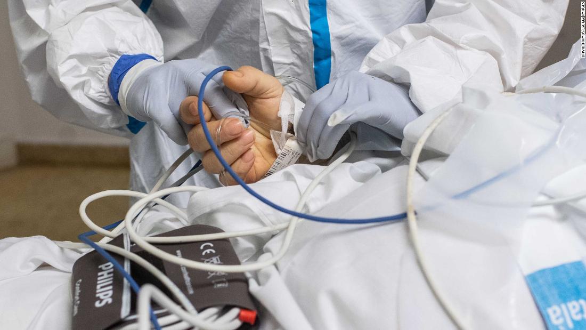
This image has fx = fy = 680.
object width the light blue nitrile glove at (168, 92) = 0.088 m
the light blue nitrile glove at (168, 92) to the blue cuff of protective suit at (122, 71) dist = 0.105 m
sensor-to-light blue nitrile glove at (168, 92) distance = 0.856 m
lens-to-blue cuff of protective suit at (122, 71) distance = 0.922 m
